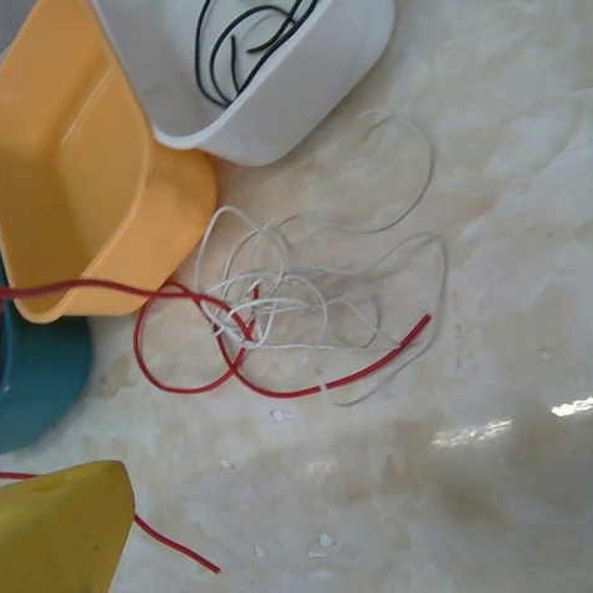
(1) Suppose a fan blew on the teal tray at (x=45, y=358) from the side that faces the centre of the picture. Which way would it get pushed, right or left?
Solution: left
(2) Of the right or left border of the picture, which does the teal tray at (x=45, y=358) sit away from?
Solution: right
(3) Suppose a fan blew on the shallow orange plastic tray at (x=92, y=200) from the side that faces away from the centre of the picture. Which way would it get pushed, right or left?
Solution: right
